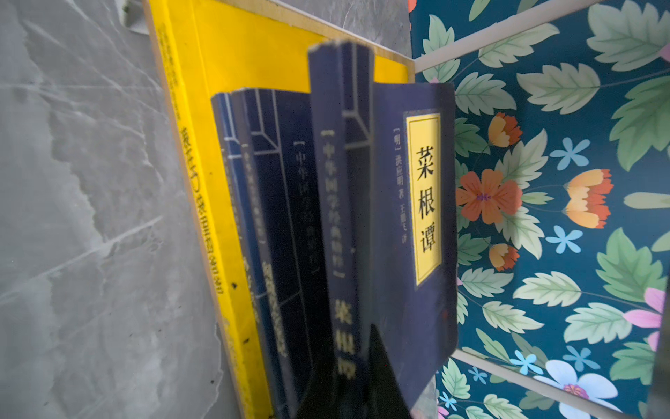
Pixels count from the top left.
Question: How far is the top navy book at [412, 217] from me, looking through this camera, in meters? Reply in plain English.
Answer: The camera is separated from the top navy book at [412, 217] by 0.118 m.

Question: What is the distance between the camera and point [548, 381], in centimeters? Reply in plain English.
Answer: Point [548, 381] appears at a camera distance of 32.8 cm.

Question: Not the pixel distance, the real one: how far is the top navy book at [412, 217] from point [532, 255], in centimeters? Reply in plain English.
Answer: Measured point to point, the top navy book at [412, 217] and point [532, 255] are 27.5 cm apart.

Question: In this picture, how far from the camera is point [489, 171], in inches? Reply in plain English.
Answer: Point [489, 171] is at a depth of 11.6 in.

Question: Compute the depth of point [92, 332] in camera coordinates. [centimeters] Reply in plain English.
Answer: Along the camera's viewing axis, point [92, 332] is 9.5 cm out.

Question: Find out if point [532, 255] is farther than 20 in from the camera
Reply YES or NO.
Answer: NO.

